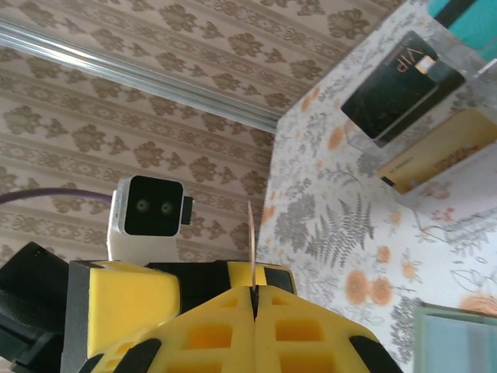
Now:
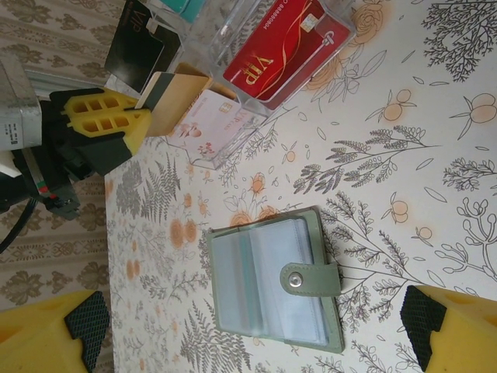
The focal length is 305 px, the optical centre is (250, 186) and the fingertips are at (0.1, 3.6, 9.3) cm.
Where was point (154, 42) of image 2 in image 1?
[422, 82]
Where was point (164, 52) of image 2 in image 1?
[435, 93]
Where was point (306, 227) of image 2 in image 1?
out of view
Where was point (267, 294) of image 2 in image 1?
out of view
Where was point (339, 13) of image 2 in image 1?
out of view
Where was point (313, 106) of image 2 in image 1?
out of view
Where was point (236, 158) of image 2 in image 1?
[488, 224]
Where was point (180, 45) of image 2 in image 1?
[461, 86]
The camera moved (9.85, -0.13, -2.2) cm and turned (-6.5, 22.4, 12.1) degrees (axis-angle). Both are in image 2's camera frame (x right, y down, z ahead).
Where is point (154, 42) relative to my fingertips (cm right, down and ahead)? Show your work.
In image 1: (422, 82)
Lens distortion: small
Without the rotation = (422, 82) rotated by (6.5, -22.4, -12.1) degrees = (266, 36)
Parallax in x = 266 - 154 = 112 px
Pixels from centre = 266 - 250 = 16 px
Depth = (focal length * move right - pixels from centre * move ahead) / parallax = (305 * 9.85 - 16 * (-2.2)) / 112 = (3004.25 - (-35.2)) / 112 = 3039.45 / 112 = 27.1 cm
Right of the camera: about -8.7 cm
Down from the camera: about -12.9 cm
From the fingertips = (right, down, depth) - fingertips = (-8.7, -12.9, 27.1) - (0.1, 3.6, 9.3) = (-8.8, -16.5, 17.8) cm
Would the fingertips close on that exact spot? no
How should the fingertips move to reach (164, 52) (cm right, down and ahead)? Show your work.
In image 1: (435, 93)
Lens distortion: small
Without the rotation = (435, 93) rotated by (6.5, -22.4, -12.1) degrees = (279, 46)
Parallax in x = 279 - 164 = 115 px
Pixels from centre = 279 - 250 = 29 px
Depth = (focal length * move right - pixels from centre * move ahead) / parallax = (305 * 9.85 - 29 * (-2.2)) / 115 = (3004.25 - (-63.8)) / 115 = 3068.05 / 115 = 26.7 cm
Right of the camera: about -7.6 cm
Down from the camera: about -11.8 cm
From the fingertips = (right, down, depth) - fingertips = (-7.6, -11.8, 26.7) - (0.1, 3.6, 9.3) = (-7.7, -15.4, 17.4) cm
Would the fingertips close on that exact spot? no
